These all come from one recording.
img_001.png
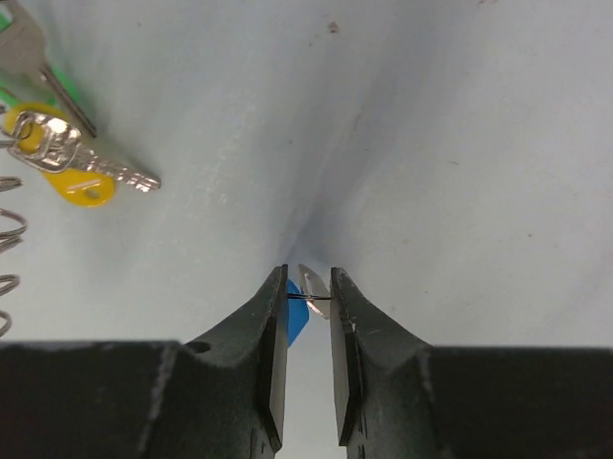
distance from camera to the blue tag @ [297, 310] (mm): 171
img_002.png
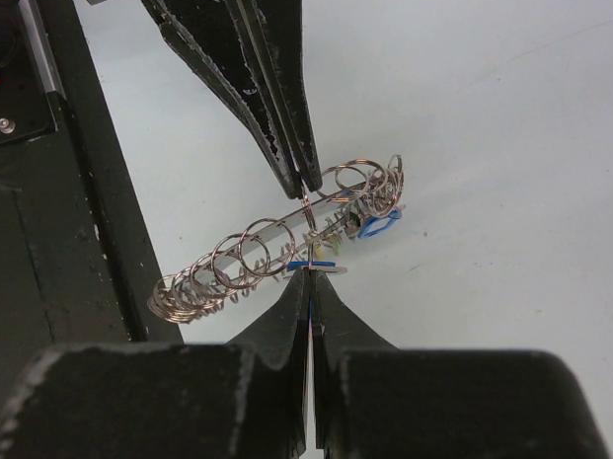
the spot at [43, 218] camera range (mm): 357
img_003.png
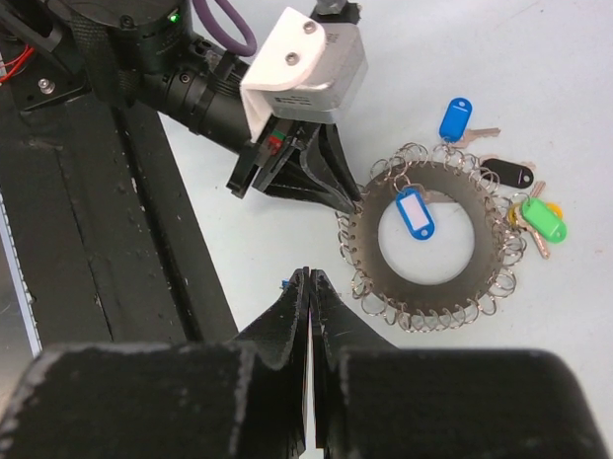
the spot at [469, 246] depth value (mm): 334
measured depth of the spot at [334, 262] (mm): 336
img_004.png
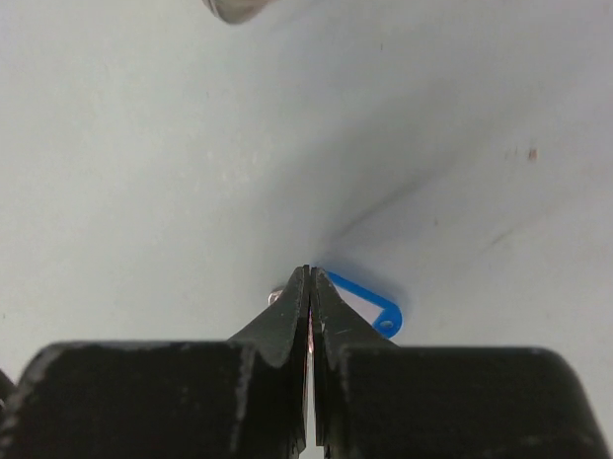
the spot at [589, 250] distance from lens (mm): 172
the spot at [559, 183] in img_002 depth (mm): 404
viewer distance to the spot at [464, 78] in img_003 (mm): 367
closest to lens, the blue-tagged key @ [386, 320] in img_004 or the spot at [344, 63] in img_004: spot at [344, 63] in img_004
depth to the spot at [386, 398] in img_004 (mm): 31
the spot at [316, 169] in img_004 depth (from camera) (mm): 158
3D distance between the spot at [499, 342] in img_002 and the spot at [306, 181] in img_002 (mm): 313
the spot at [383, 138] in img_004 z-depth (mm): 156
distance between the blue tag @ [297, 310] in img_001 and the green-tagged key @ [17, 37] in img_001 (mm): 150
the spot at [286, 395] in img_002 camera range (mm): 50
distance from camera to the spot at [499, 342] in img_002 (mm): 367
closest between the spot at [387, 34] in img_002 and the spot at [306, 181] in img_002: spot at [306, 181] in img_002
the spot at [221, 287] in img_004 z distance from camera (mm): 169
